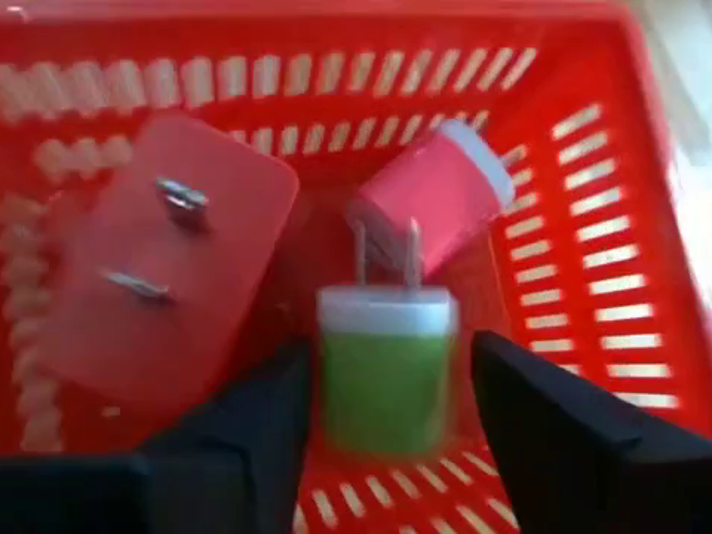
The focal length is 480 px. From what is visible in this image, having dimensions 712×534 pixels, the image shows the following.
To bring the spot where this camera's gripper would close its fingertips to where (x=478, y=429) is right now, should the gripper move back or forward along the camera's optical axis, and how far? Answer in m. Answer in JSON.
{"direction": "forward", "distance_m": 0.032}

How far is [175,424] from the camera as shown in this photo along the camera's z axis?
0.064 m

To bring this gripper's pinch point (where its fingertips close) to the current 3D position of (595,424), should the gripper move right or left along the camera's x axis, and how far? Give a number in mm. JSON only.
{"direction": "right", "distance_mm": 21}

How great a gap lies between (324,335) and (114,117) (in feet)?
0.210

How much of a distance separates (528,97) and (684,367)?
0.248 ft

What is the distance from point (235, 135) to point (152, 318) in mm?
56

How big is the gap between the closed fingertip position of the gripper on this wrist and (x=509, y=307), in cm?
5.5

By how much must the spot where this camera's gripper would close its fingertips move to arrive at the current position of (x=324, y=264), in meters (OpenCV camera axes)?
(-0.020, -0.019, 0.031)

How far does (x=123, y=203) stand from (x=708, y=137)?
20.8 cm

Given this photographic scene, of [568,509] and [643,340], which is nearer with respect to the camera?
[568,509]

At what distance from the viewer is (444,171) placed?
0.120 metres

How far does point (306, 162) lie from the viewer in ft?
0.446

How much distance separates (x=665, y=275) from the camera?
10.8cm

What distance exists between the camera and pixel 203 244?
0.080 meters

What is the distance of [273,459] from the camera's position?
0.233 feet

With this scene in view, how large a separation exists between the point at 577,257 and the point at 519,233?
0.021 meters

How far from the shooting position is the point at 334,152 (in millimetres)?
135

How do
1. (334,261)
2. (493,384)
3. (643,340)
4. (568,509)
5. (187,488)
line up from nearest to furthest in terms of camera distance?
(187,488) → (568,509) → (493,384) → (643,340) → (334,261)

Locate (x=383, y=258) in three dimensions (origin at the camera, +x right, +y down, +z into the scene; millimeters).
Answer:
(7, -2, 124)

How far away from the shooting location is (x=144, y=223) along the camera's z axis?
7.9 centimetres

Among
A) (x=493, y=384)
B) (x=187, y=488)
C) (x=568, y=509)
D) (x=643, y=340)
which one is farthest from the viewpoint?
(x=643, y=340)

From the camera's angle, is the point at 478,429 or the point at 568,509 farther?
the point at 478,429

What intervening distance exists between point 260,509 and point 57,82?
3.31 inches

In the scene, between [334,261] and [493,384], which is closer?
[493,384]

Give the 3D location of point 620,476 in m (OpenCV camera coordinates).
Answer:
(0.032, 0.025, 0.057)

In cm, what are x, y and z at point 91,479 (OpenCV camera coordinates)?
(-1.9, 1.5, 3.5)

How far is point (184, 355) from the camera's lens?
7.7 centimetres
